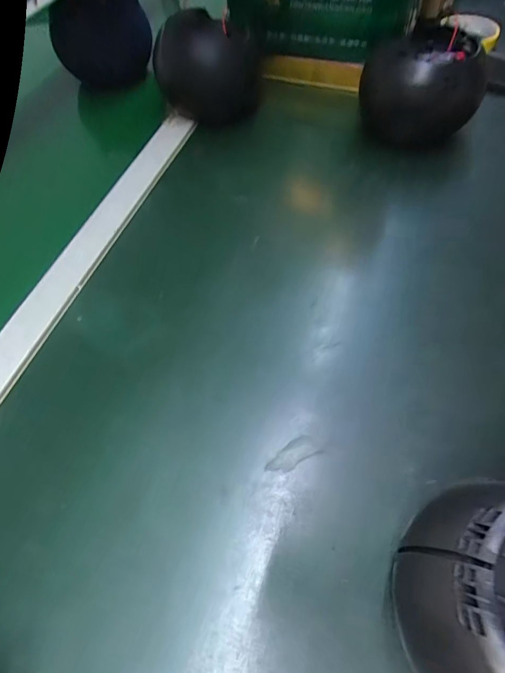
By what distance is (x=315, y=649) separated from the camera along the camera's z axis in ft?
0.79

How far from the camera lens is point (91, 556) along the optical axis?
27.8cm

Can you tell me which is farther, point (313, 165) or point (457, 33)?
point (313, 165)

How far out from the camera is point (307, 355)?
0.35 metres

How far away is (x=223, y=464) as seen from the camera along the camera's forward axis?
0.986 ft

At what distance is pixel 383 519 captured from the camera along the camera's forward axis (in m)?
0.27

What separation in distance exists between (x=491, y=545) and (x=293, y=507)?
126mm

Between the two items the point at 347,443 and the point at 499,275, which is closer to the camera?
the point at 347,443

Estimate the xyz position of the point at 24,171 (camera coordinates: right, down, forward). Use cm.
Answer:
(-37.5, -27.1, 68.1)

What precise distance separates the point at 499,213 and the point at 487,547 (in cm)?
34.7

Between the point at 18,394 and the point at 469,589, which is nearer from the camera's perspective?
the point at 469,589

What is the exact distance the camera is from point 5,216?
0.72m

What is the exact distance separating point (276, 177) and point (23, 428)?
507mm

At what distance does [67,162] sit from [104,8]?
222 mm

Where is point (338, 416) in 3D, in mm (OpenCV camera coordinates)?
(66, 61, 321)

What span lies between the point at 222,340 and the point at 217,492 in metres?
0.13

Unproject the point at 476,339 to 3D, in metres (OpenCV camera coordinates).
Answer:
(0.189, 0.002, 0.354)

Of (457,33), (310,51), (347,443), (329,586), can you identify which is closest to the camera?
(329,586)

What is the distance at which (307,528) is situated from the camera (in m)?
0.27

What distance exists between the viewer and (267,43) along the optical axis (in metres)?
0.56

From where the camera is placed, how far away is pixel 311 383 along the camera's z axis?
13.19 inches

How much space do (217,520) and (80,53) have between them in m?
0.68

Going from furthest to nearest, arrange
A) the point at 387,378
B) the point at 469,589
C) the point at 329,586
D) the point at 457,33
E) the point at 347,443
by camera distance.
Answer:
the point at 457,33 > the point at 387,378 > the point at 347,443 > the point at 329,586 > the point at 469,589
